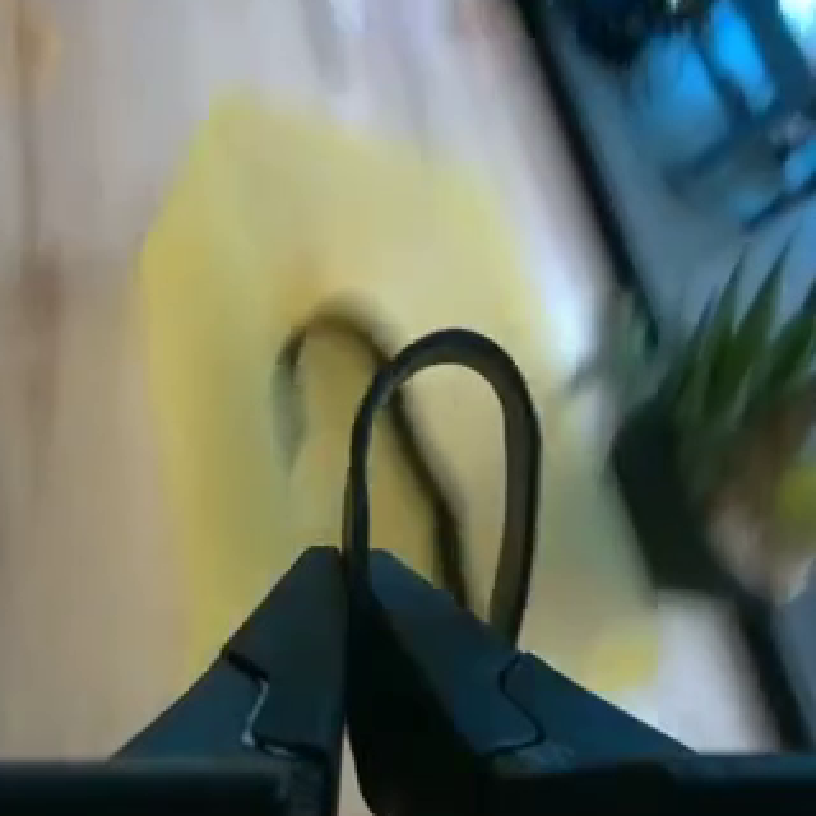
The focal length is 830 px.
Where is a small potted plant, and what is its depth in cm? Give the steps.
Position in the image: (735, 495)
Edge pixels: (712, 592), (761, 283)
Apparent size = √((761 − 712)² + (592 − 283)²) = 313 px
Actual size ≈ 12.0 cm
Depth = focal length × actual size ÷ apparent size = 830 × 12.0 ÷ 313 = 31.8 cm
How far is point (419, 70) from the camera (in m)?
0.457
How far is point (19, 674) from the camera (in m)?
0.202
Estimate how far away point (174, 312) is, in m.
0.253
